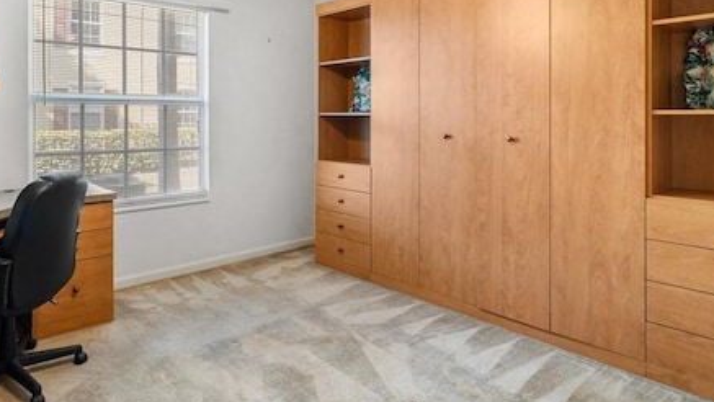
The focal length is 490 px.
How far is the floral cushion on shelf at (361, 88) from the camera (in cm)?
406.4
